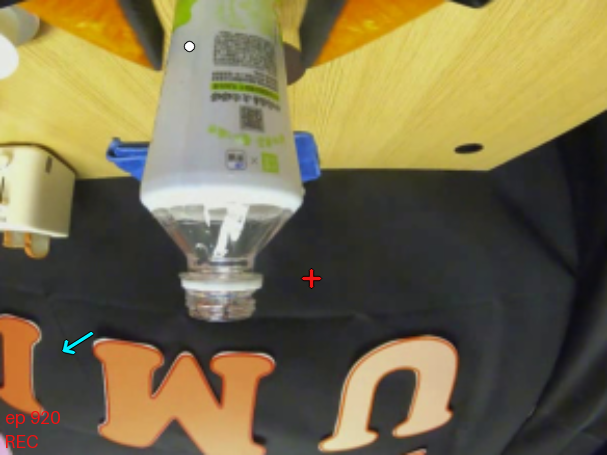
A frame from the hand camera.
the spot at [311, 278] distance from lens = 23.2 inches
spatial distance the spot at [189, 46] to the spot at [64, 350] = 26.3 inches
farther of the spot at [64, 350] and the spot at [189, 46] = The spot at [64, 350]
